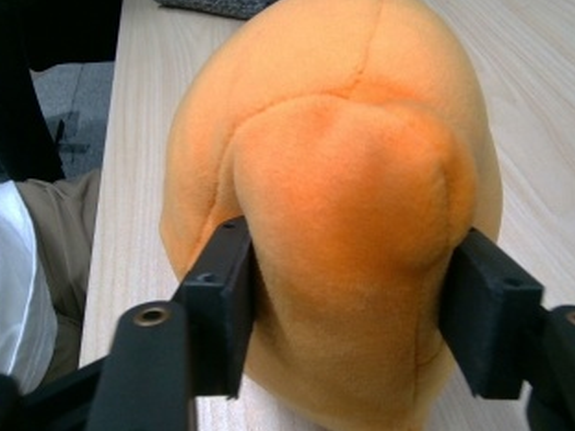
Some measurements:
Camera-to-orange plush at pixel <347, 163> range?
A: 0.647 metres
B: 0.069 metres
C: 0.307 metres
D: 0.145 metres
-> B
What depth would a depth sensor at the camera report for point <323, 395>?
A: 0.141 metres
B: 0.088 metres
-> B
For this image, determine the depth of point <537, 325>.
A: 0.015 metres
B: 0.066 metres
C: 0.031 metres
D: 0.007 metres
-> B
Report the point-to-point distance between the orange plush at pixel <347, 163> and point <456, 111>.
A: 0.026 metres
B: 0.049 metres
-> A
